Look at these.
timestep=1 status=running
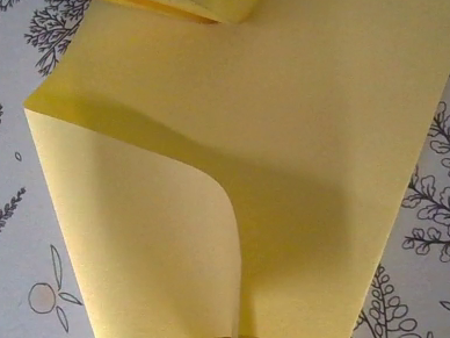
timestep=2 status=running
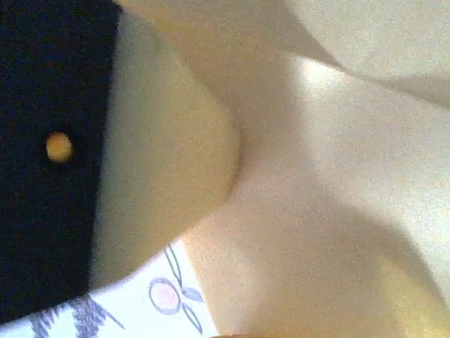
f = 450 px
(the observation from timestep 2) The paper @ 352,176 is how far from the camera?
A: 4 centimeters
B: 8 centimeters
B
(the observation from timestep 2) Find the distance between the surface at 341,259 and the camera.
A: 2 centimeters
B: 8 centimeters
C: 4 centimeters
B
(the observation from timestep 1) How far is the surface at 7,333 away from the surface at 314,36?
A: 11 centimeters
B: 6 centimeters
A
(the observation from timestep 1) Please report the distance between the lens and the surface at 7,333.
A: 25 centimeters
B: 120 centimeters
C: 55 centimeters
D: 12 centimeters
D
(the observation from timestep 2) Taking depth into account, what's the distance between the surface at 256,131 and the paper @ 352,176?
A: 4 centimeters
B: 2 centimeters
B
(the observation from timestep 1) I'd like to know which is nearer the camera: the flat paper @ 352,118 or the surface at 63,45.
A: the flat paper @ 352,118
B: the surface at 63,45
A
